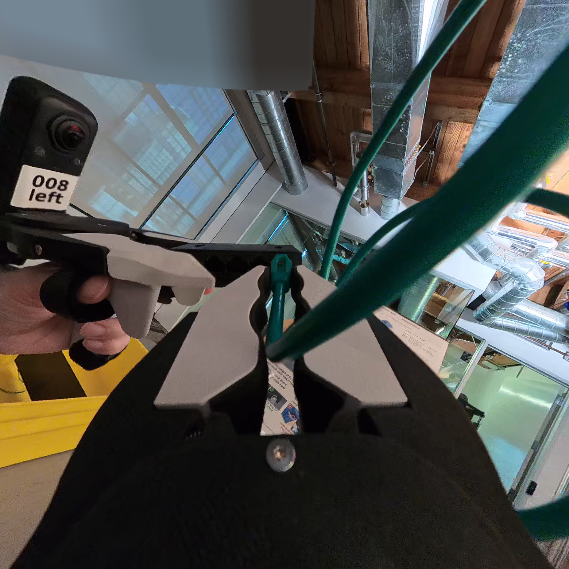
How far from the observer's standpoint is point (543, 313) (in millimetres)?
2696

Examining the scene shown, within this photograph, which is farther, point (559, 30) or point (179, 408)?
point (559, 30)

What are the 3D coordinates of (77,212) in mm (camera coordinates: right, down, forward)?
(-1964, -684, 2329)

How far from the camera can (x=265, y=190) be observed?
3.725m

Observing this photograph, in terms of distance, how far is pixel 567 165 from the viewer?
81.12 inches

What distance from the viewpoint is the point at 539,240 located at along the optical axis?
213.0 centimetres

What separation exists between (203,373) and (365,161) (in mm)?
123

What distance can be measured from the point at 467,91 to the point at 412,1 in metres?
1.031

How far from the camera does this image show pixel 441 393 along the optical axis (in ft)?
0.217

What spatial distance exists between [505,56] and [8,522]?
228.2 cm

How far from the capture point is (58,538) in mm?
43

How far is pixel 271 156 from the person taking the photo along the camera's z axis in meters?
3.823

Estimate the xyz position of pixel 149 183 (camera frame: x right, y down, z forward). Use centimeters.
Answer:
(-151.9, -113.3, 275.6)

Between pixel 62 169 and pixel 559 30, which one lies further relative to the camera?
pixel 559 30

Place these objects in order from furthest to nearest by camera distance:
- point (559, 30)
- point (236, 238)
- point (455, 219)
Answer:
point (236, 238) > point (559, 30) > point (455, 219)

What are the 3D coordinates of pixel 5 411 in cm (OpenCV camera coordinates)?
(-27.4, 12.4, 24.3)

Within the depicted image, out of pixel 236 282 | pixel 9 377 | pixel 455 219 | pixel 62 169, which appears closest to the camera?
pixel 455 219

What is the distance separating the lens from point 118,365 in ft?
1.668

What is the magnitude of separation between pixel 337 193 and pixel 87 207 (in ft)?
9.567

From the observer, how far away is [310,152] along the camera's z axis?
12.665 ft

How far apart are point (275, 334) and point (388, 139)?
2.446 metres

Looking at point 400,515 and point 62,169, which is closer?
point 400,515
